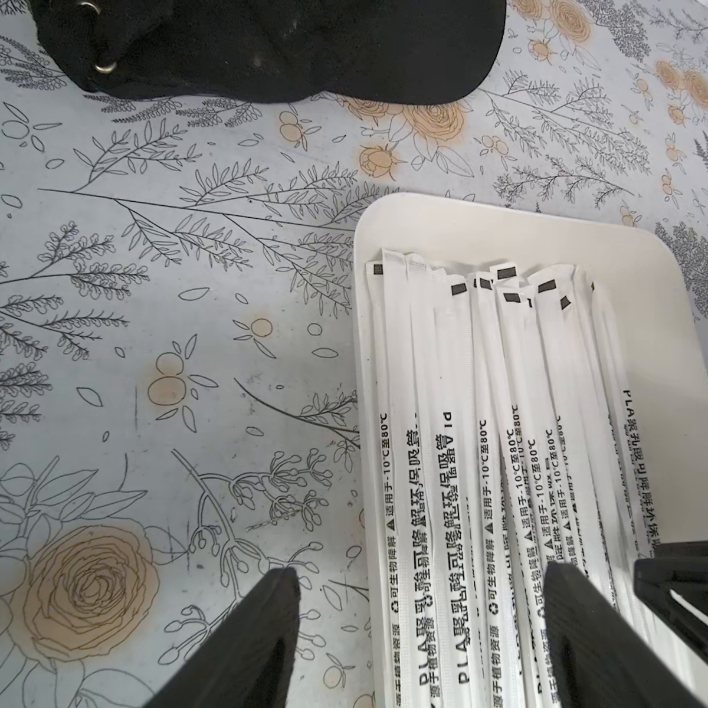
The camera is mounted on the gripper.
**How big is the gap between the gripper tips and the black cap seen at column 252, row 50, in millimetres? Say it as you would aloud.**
Two hundred ten millimetres.

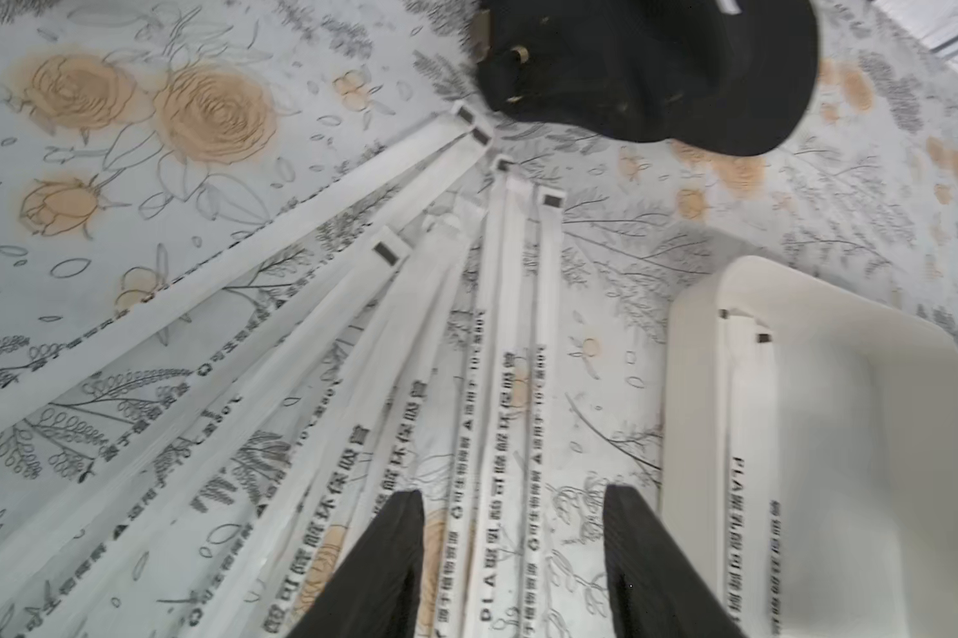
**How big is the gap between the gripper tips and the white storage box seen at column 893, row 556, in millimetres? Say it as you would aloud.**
Two hundred seventy-three millimetres.

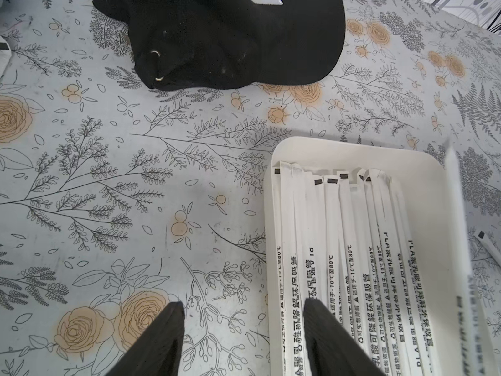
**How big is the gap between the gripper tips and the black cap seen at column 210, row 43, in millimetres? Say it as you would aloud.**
One hundred ninety-six millimetres.

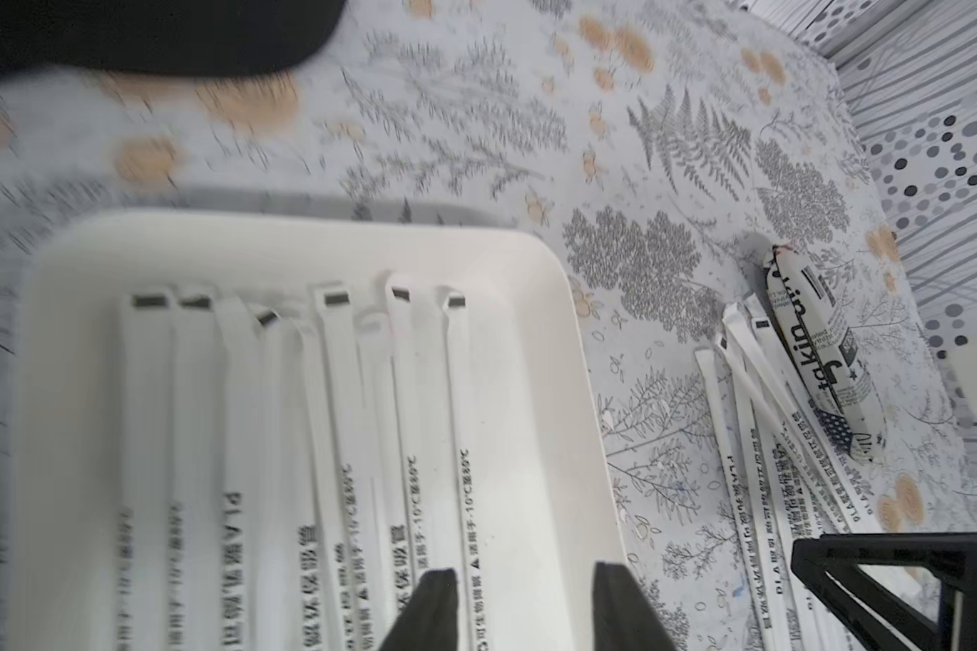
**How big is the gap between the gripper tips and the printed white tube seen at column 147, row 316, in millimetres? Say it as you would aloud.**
One hundred fifty-eight millimetres.

